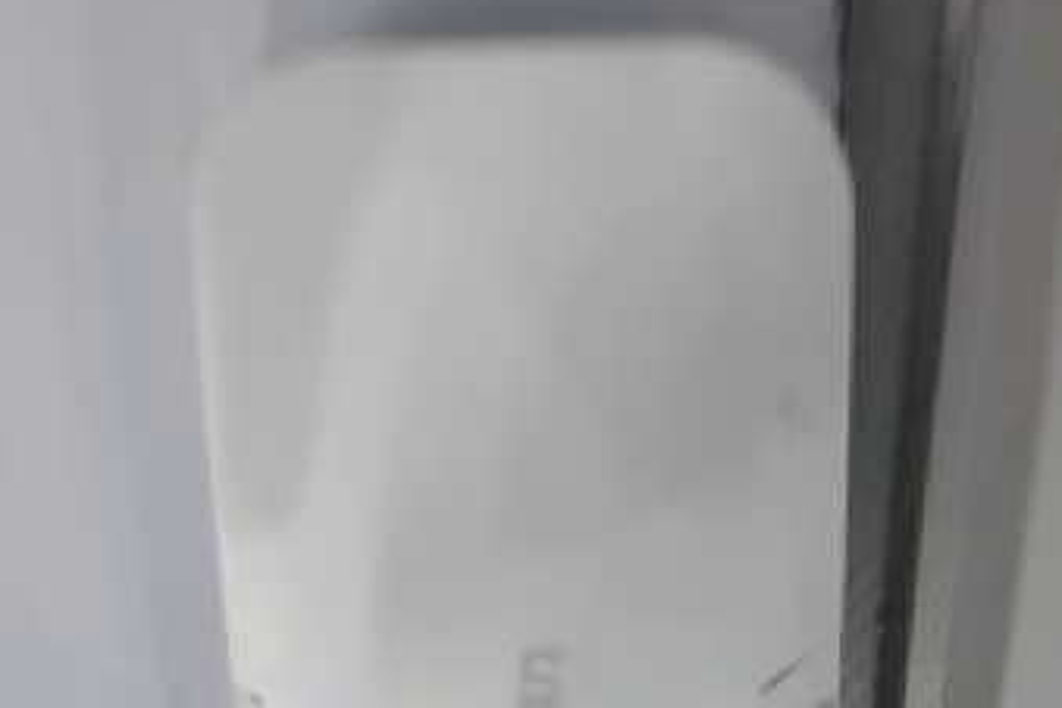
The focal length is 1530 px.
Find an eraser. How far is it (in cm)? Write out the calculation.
Location: (524, 615)
Edges: (227, 629), (834, 629)
Span in the image = 834 - 227 = 607 px
True span ~ 5.8 cm
Depth = focal length * true span / span in the image = 1530 * 5.8 / 607 = 14.6 cm
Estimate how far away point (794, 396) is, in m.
0.142
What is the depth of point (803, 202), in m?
0.138
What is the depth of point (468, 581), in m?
0.146
